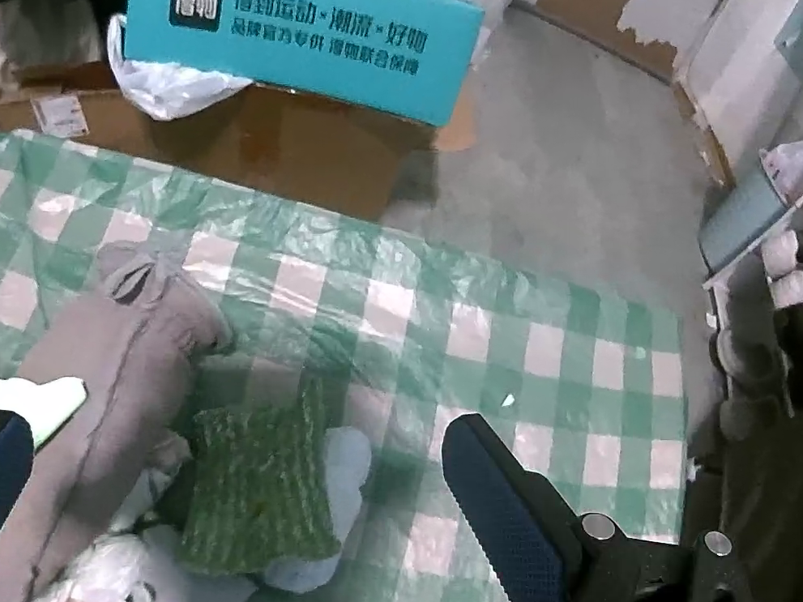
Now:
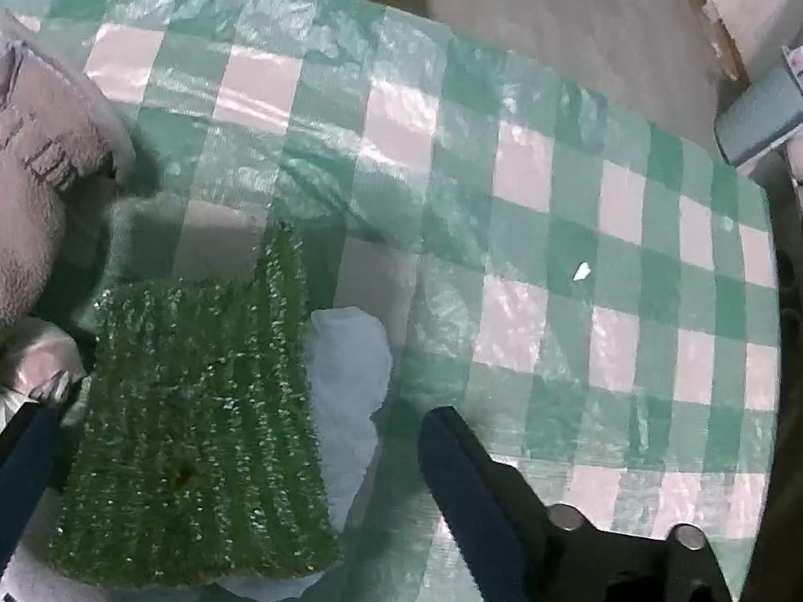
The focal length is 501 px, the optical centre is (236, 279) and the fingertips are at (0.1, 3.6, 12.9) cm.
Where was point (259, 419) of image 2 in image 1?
[298, 483]
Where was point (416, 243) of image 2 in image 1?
[393, 386]
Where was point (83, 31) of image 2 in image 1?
[182, 235]
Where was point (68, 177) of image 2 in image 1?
[193, 348]
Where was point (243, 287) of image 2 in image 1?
[288, 414]
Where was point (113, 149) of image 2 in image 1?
[218, 334]
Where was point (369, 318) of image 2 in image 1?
[360, 433]
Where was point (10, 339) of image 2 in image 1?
[156, 438]
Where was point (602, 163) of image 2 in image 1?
[529, 324]
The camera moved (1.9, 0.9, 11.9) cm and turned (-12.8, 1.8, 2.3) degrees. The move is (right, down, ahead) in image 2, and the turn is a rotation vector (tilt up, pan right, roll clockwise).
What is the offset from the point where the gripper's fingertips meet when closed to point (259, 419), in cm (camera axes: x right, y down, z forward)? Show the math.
In image 1: (298, 483)
Lens distortion: too large to triangulate
Depth ≈ 11.7 cm
Right of the camera = (x - centre x) * depth / focal length = (259 - 236) * 11.7 / 501 = 0.5 cm
Down from the camera = (y - centre y) * depth / focal length = (419 - 279) * 11.7 / 501 = 3.3 cm
From the fingertips = (right, down, depth) - fingertips = (0.5, 3.3, 11.7) - (0.1, 3.6, 12.9) = (0.4, -0.3, -1.2) cm
Between the fingers? yes
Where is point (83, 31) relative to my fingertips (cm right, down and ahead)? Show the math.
In image 1: (182, 235)
Lens distortion: too large to triangulate
Depth ≈ 19.2 cm
Right of the camera ≈ -6.7 cm
Down from the camera ≈ -10.9 cm
From the fingertips = (right, down, depth) - fingertips = (-6.7, -10.9, 19.2) - (0.1, 3.6, 12.9) = (-6.8, -14.5, 6.3) cm
Between the fingers? no
